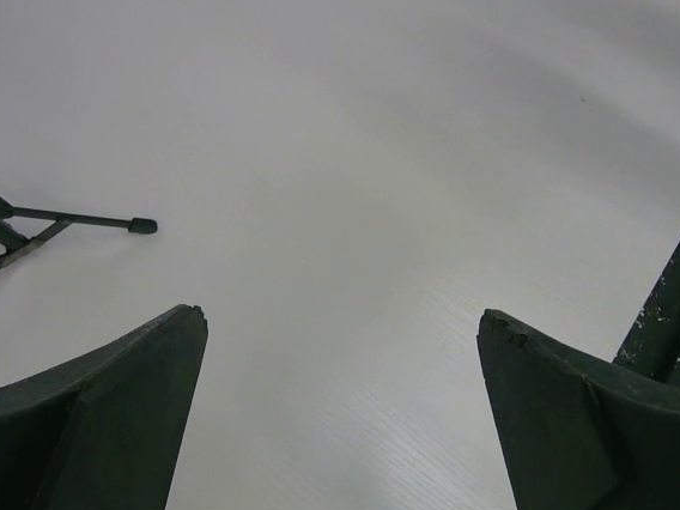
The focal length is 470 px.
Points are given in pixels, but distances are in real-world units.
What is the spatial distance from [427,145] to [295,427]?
0.278 metres

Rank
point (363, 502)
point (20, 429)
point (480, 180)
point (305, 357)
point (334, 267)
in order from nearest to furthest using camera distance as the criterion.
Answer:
point (20, 429) → point (363, 502) → point (305, 357) → point (334, 267) → point (480, 180)

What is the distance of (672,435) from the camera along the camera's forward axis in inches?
2.39

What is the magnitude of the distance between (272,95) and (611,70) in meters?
0.358

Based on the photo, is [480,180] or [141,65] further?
[141,65]

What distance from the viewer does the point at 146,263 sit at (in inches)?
15.39

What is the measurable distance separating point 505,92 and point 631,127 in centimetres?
12.9

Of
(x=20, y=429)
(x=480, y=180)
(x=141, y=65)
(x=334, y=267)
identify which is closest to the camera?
(x=20, y=429)

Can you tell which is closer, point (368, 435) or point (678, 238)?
point (368, 435)

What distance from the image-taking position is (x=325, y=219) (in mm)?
411

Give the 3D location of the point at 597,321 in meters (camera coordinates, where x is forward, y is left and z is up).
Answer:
(0.380, -0.213, -0.055)

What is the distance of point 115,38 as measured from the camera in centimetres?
49.0

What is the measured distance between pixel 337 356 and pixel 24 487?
304mm

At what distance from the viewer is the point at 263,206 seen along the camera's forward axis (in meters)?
0.415

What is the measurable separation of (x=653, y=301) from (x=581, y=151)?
15.3cm

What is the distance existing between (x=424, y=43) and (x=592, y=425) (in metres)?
0.491

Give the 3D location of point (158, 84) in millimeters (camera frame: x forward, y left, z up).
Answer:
(467, 179, 168)

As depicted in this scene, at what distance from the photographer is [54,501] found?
0.240 ft

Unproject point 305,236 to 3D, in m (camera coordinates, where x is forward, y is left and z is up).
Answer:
(0.404, 0.029, 0.016)

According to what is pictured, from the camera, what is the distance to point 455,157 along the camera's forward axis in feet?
1.445

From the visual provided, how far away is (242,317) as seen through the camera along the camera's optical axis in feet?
1.229

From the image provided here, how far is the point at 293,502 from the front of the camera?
32.3cm

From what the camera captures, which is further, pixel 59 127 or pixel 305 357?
pixel 59 127
